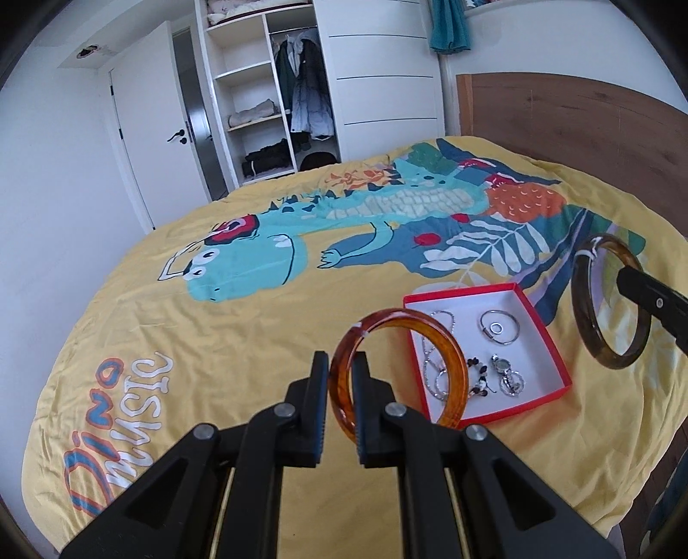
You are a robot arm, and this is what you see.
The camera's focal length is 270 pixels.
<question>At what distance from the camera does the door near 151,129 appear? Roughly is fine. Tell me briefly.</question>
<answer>About 132cm.</answer>
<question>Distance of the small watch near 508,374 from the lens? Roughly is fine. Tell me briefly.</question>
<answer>I'd estimate 29cm.</answer>
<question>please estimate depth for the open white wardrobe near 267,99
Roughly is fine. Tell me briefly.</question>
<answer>The camera is 139cm from the open white wardrobe near 267,99.</answer>
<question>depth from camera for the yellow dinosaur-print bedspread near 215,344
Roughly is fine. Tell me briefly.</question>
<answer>42cm or so.</answer>
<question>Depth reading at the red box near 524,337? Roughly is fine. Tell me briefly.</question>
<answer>Looks like 33cm.</answer>
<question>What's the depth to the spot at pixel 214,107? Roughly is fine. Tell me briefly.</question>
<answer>About 110cm from the camera.</answer>
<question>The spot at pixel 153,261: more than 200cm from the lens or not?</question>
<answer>Nope.</answer>
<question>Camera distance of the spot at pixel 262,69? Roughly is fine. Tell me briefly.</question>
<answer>117cm.</answer>
